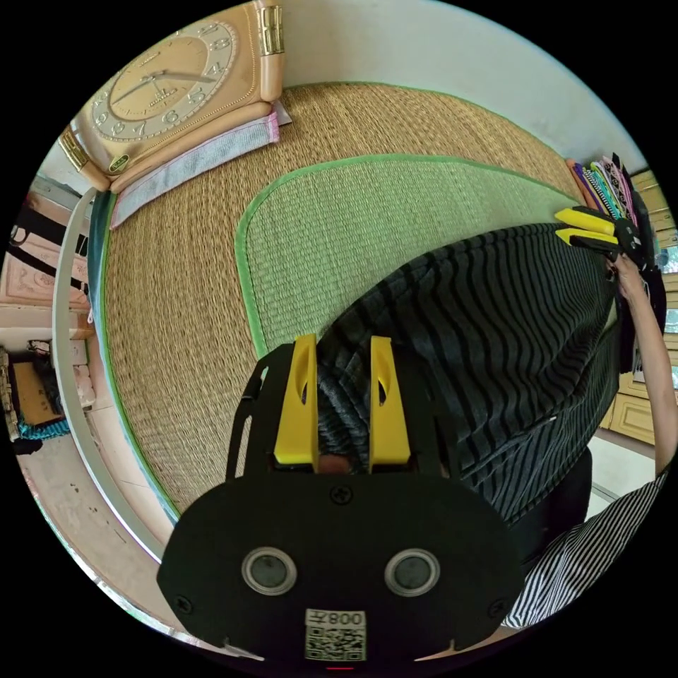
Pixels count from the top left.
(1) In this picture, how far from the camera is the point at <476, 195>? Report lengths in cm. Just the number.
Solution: 18.3
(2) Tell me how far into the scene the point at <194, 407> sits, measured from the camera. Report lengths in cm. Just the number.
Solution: 17.2
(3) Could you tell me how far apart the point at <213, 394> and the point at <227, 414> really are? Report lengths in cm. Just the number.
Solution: 2.4
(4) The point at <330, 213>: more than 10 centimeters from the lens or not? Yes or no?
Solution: Yes.
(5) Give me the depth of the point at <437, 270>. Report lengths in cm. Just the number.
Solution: 17.2
